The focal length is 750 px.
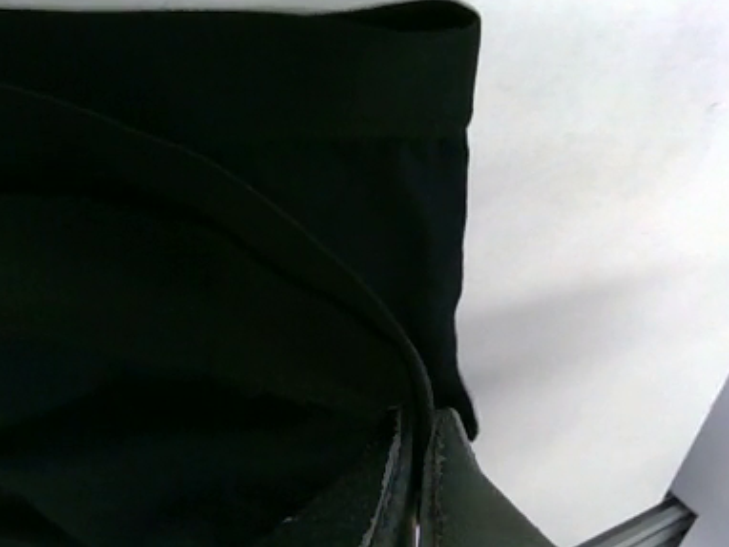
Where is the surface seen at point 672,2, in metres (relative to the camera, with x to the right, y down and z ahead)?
(0.125, -0.110, 0.299)

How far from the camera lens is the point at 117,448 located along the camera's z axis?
0.757 ft

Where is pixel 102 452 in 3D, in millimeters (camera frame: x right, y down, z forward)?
(-77, 54, 229)

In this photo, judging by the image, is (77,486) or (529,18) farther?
(529,18)

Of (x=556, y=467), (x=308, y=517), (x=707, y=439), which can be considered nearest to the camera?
(x=308, y=517)

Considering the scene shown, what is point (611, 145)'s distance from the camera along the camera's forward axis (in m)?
0.327

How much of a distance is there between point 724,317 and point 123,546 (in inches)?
16.07

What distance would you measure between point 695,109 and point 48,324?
0.290 metres

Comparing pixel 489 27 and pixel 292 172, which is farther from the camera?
pixel 489 27

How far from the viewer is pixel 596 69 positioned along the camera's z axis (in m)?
0.296

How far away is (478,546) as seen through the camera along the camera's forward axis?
0.076m

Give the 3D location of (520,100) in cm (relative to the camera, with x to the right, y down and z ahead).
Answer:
(5.9, -6.5, 28.3)

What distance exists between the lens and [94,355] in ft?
0.729

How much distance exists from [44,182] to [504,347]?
0.231 metres

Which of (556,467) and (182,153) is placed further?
(556,467)

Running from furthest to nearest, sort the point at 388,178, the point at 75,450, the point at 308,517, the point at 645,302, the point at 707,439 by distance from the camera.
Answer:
the point at 707,439 → the point at 645,302 → the point at 388,178 → the point at 75,450 → the point at 308,517

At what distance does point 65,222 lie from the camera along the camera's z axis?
0.200 meters

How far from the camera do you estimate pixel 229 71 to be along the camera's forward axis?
21.4 cm

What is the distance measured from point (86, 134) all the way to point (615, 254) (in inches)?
10.46

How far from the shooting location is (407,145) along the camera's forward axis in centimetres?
25.3

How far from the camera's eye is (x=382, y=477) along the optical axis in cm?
10.1

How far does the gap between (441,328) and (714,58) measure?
17.9cm

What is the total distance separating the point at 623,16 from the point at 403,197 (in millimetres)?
118
